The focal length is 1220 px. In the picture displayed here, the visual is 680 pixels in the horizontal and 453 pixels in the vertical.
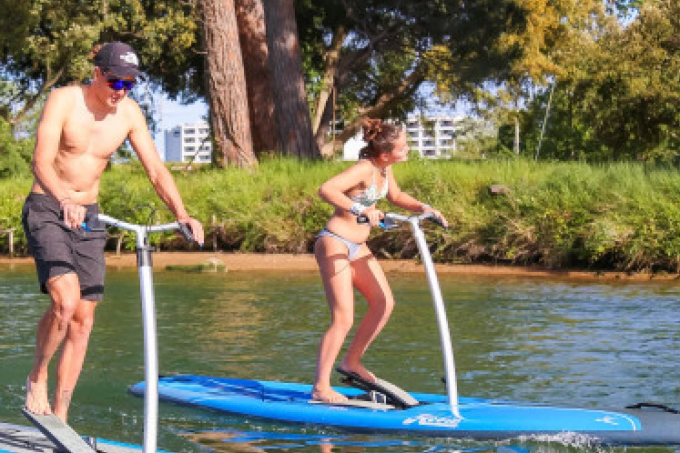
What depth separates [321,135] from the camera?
34.9 metres

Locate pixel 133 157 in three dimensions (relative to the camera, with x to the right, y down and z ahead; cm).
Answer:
(-738, -246, 4336)

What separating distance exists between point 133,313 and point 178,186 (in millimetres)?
8841

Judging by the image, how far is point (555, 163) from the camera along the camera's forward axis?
863 inches

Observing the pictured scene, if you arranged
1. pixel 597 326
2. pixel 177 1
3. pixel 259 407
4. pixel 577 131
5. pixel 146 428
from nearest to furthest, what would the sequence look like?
pixel 146 428, pixel 259 407, pixel 597 326, pixel 177 1, pixel 577 131

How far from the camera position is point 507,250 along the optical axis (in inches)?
771

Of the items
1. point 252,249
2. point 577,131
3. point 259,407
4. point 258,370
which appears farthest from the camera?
point 577,131

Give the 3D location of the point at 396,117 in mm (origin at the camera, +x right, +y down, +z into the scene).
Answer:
(1952, -3776, 42631)

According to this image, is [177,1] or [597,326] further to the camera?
[177,1]

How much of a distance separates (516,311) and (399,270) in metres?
5.27

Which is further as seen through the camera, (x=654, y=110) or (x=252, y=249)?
(x=654, y=110)

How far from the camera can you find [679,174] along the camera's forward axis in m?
19.7

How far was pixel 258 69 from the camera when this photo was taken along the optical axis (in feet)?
83.1

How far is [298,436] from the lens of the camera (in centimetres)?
777

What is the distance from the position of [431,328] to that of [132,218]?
10.4 m

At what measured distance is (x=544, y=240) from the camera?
63.5 ft

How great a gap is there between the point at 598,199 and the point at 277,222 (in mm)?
5543

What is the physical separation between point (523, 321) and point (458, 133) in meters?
48.5

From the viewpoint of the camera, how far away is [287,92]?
80.7 feet

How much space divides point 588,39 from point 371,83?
24.9 feet

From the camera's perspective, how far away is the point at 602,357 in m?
10.7

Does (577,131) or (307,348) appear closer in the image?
(307,348)

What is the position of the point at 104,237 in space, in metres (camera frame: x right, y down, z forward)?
(-1.27, 0.06, 6.53)
